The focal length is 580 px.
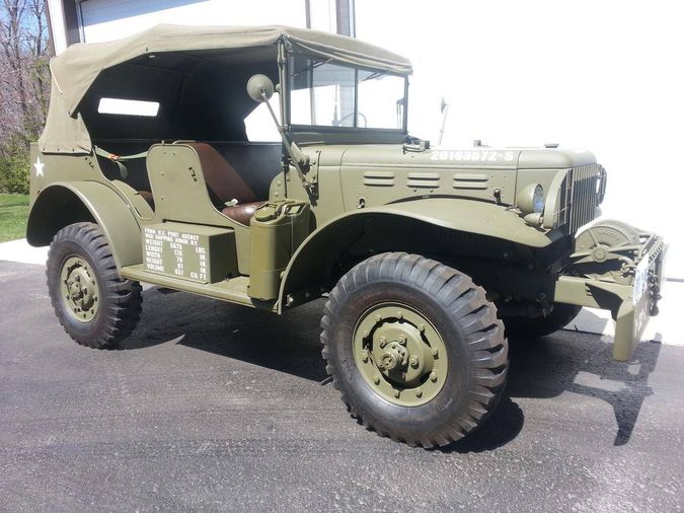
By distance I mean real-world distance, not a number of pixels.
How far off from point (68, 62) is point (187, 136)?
4.16 ft

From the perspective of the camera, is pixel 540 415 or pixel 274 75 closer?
pixel 540 415

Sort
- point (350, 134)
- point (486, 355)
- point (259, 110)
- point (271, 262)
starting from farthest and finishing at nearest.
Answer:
point (259, 110), point (350, 134), point (271, 262), point (486, 355)

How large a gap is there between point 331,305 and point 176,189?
1606 mm

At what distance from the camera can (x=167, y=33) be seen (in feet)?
12.2

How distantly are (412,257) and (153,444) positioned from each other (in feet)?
5.60

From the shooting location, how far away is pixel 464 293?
9.27 feet

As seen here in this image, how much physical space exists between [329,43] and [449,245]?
5.01 feet

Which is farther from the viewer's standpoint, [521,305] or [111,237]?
[111,237]

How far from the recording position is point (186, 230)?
390 centimetres

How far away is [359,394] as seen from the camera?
3.15m

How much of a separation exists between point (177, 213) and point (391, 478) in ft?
7.79

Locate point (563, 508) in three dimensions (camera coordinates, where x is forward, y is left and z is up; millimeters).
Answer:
(2547, -970, -1101)

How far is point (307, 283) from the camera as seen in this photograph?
3584 mm

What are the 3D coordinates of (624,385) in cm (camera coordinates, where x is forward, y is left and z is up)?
(382, -185, -85)

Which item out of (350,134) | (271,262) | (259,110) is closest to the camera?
(271,262)

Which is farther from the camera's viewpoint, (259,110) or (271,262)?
(259,110)

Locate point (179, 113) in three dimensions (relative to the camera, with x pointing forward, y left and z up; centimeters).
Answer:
(544, 151, 134)

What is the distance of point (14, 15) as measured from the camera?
20156 millimetres

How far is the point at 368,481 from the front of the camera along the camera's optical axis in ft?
9.07

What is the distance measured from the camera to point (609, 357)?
4.34m

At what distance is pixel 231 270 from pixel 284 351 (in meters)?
0.90

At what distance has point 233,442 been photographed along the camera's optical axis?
3.13 m
